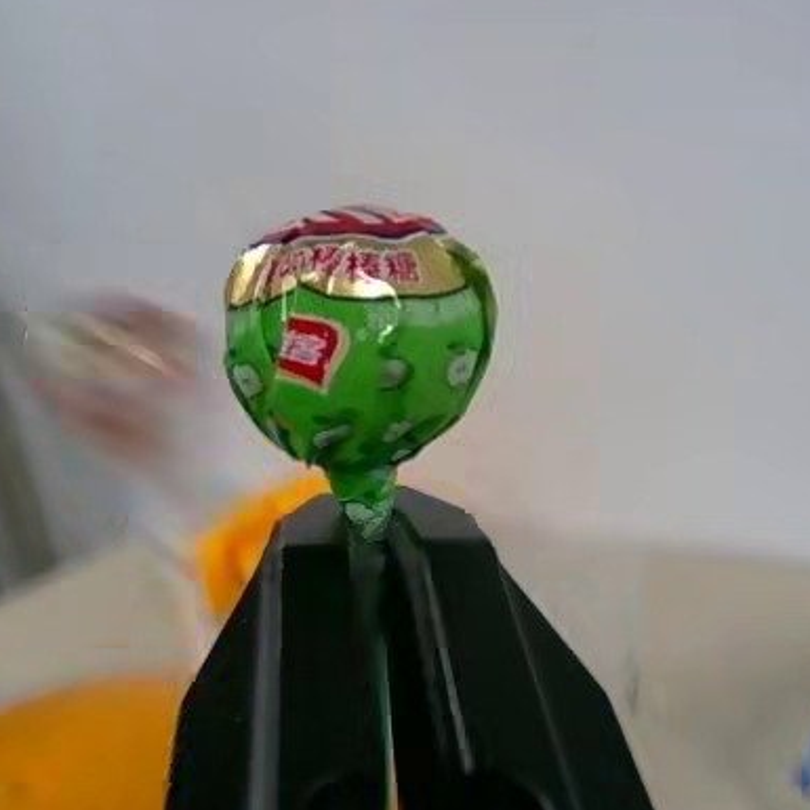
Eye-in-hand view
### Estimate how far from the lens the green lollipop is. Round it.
The depth is 3 inches.

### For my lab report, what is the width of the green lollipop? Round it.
The green lollipop: about 1 inch.

